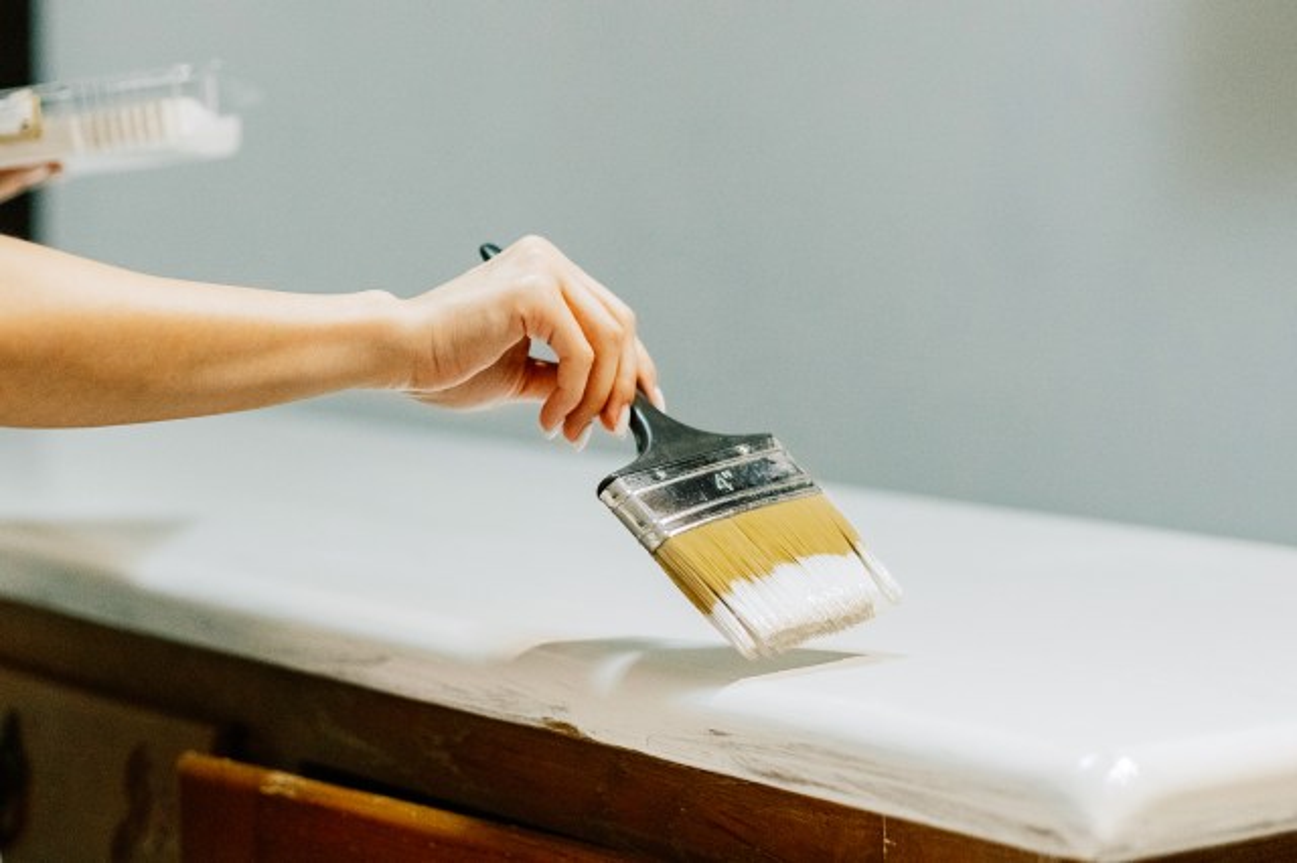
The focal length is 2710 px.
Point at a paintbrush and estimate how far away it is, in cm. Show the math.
Location: (744, 533)
Opposite edges: (481, 250), (858, 622)
Apparent span = √((858 − 481)² + (622 − 250)²) = 530 px
Physical span ≈ 27.0 cm
Depth = focal length × physical span / apparent span = 2710 × 27.0 / 530 = 138.1 cm
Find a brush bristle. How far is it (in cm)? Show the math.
Location: (779, 574)
Opposite edges: (659, 564), (898, 586)
Apparent span = √((898 − 659)² + (586 − 564)²) = 240 px
Physical span ≈ 12.1 cm
Depth = focal length × physical span / apparent span = 2710 × 12.1 / 240 = 136.6 cm
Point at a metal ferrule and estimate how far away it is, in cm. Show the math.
Location: (704, 491)
Opposite edges: (613, 511), (801, 468)
Apparent span = √((801 − 613)² + (511 − 468)²) = 193 px
Physical span ≈ 9.9 cm
Depth = focal length × physical span / apparent span = 2710 × 9.9 / 193 = 139.0 cm
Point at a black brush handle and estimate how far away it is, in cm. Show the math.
Location: (661, 428)
Opposite edges: (479, 254), (700, 456)
Apparent span = √((700 − 479)² + (456 − 254)²) = 299 px
Physical span ≈ 16.0 cm
Depth = focal length × physical span / apparent span = 2710 × 16.0 / 299 = 145.0 cm
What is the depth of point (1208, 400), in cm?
175.7
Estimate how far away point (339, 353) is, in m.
1.456
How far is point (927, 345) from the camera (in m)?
1.891
